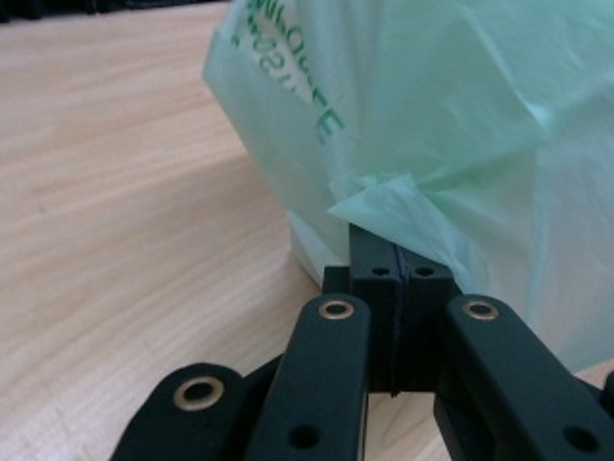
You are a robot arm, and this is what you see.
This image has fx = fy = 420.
### Please identify which of the green bag at pixel <476, 152> and the surface at <267, 22> is nearest the camera.
The green bag at pixel <476, 152>

### From where this photo was taken, how far away is the surface at <588, 187>, in cm? Round it.
11 centimetres

### How distant is the surface at <423, 412> from the green bag at pixel <476, 152>, in cm? Round it.
12 centimetres

### Tell me the distance from the viewpoint to the surface at <50, 52>. Measure in cm. Round it.
37 centimetres

### Determine the distance from the surface at <526, 52> to the surface at <588, 187>. Measure in cm. Round it.
4 centimetres

